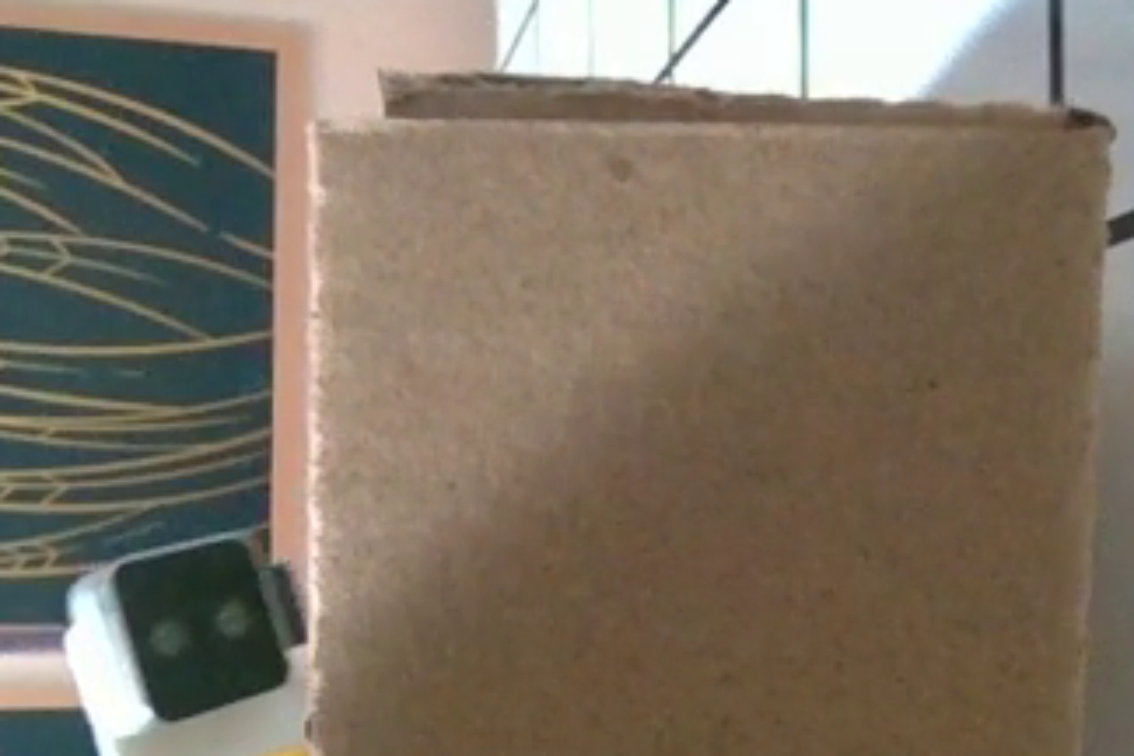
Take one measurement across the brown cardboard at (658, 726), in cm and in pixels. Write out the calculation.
Actual size ~ 4.1 cm
Endpoints: (316, 722), (1076, 732)
Size in pixels = sqrt((1076 - 316)**2 + (732 - 722)**2) = 760 px
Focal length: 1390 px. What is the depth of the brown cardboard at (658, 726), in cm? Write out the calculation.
Depth = focal length * actual size / size in pixels = 1390 * 4.1 / 760 = 7.5 cm
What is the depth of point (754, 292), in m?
0.071
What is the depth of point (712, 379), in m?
0.071
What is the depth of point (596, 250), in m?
0.071
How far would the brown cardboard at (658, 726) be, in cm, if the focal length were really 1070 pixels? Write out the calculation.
Depth = focal length * actual size / size in pixels = 1070 * 4.1 / 760 = 5.8 cm
